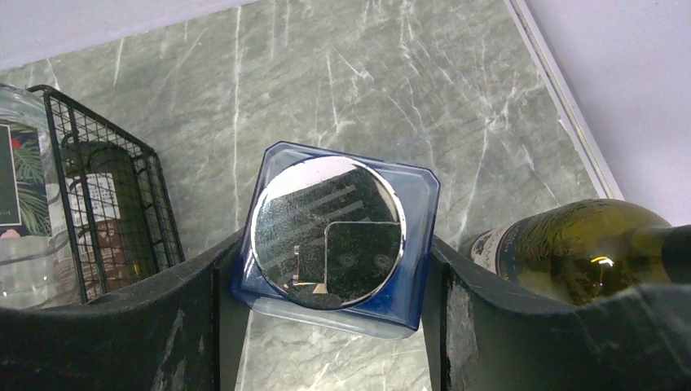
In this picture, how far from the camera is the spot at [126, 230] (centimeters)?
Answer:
About 31.2 centimeters.
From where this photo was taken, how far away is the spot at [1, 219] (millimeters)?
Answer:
About 202 millimeters.
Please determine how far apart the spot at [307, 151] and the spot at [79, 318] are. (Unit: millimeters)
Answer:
About 82 millimeters.
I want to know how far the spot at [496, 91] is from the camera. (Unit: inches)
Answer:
About 16.7 inches.
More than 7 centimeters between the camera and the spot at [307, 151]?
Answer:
Yep.
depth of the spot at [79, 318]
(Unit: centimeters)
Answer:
About 5.1 centimeters.
